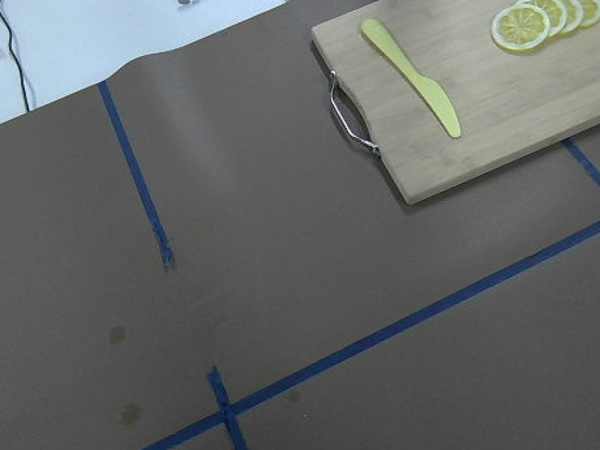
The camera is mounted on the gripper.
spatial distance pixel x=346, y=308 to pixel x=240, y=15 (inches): 19
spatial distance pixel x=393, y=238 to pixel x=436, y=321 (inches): 3
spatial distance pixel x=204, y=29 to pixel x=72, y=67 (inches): 7
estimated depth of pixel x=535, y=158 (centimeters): 58
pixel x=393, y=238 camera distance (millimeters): 566
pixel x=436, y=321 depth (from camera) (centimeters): 53
